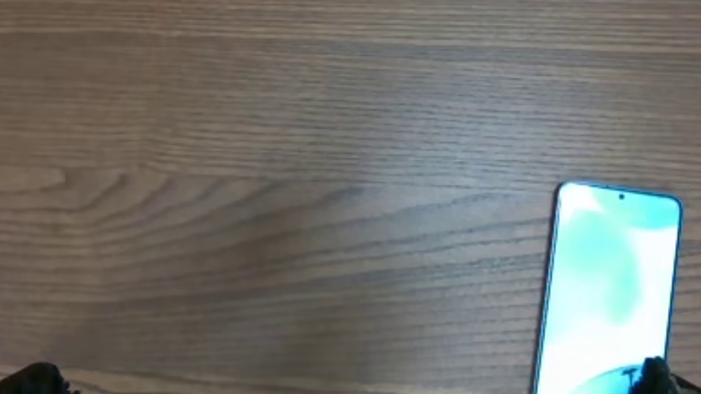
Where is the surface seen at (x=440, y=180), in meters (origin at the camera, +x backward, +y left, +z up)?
(-0.366, -0.056, 0.010)

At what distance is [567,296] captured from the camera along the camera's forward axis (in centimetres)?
35.1

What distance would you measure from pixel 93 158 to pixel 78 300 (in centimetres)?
8.8

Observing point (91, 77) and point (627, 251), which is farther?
point (91, 77)

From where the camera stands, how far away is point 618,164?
364 millimetres

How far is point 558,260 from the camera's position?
13.90 inches

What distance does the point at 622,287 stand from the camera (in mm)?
351

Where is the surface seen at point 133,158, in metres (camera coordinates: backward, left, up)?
(-0.371, 0.136, 0.024)

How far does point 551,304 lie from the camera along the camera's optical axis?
35.2cm

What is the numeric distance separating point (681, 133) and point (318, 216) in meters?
0.233

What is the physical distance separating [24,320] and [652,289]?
0.383 metres

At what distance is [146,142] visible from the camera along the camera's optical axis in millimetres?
372

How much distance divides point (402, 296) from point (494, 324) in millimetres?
59

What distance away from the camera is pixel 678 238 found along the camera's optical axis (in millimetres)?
352

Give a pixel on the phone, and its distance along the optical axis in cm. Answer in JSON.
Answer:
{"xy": [609, 315], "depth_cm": 35.0}

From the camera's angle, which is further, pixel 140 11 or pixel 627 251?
pixel 140 11

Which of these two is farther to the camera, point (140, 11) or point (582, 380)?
point (140, 11)

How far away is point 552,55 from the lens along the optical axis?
14.54 inches
